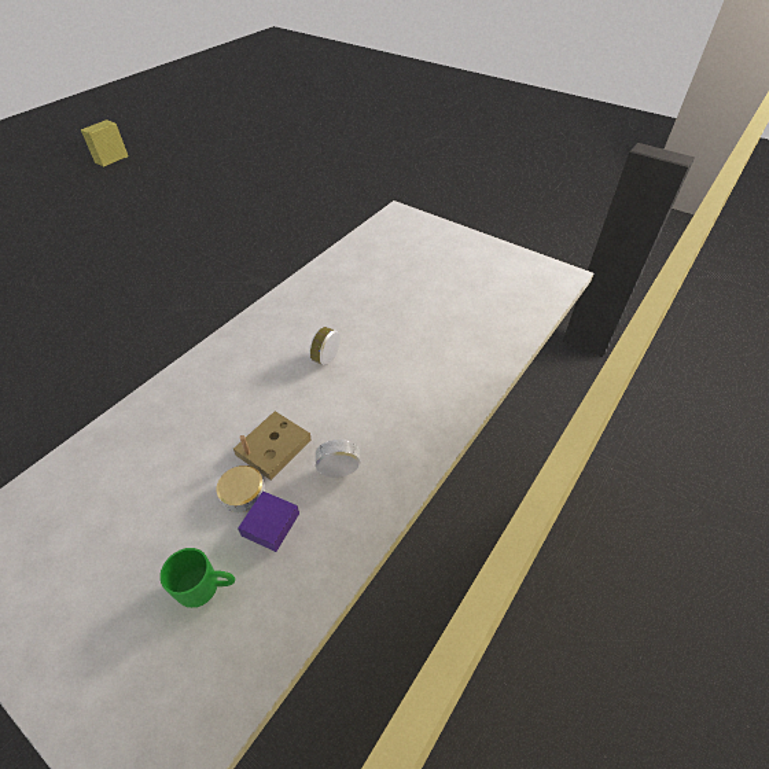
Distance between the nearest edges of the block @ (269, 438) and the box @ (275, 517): 0.041 m
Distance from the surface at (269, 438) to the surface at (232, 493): 0.138 m
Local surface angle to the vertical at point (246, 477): 90°
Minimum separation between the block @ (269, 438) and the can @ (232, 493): 0.008 m
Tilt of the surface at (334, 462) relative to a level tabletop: 89°
